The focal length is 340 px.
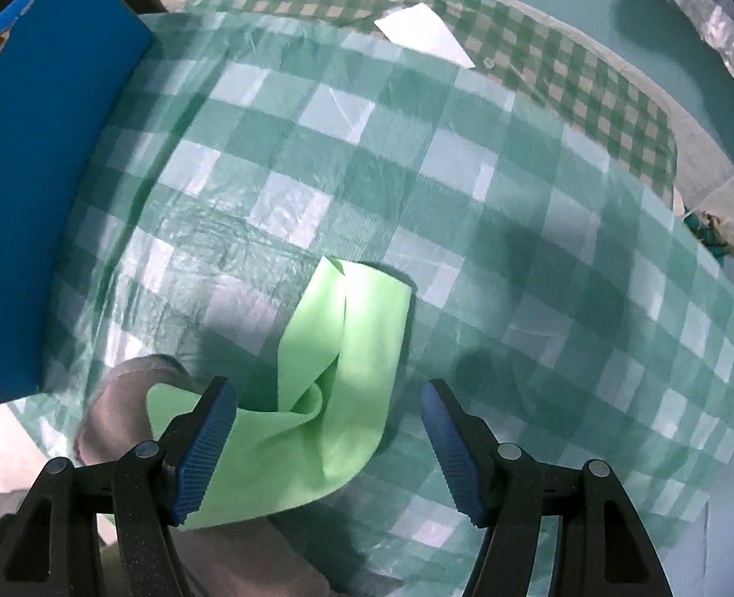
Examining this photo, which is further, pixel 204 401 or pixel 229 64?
pixel 229 64

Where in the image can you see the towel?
[261,589]

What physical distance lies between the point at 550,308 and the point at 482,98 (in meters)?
0.118

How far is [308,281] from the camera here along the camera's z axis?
15.8 cm

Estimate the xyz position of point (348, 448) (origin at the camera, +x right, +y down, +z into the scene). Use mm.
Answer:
(-7, 66, 136)

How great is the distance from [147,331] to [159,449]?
0.118 metres

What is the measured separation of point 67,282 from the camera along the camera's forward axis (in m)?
0.161

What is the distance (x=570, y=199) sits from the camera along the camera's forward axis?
0.153m

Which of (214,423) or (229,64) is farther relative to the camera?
(229,64)

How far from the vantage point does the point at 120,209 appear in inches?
6.33

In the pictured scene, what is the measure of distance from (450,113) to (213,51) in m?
0.157

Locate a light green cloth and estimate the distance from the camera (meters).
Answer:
[342,382], 0.141 meters

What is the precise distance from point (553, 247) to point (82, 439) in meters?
0.295

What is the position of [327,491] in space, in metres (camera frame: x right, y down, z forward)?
(-0.015, 0.081, 0.123)

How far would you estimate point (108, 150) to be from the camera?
0.162 m

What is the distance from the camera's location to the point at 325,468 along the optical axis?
0.130 metres

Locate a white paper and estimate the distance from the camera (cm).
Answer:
[424,35], 17.1 cm

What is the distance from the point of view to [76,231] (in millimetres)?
162

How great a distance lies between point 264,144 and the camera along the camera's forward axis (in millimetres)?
158
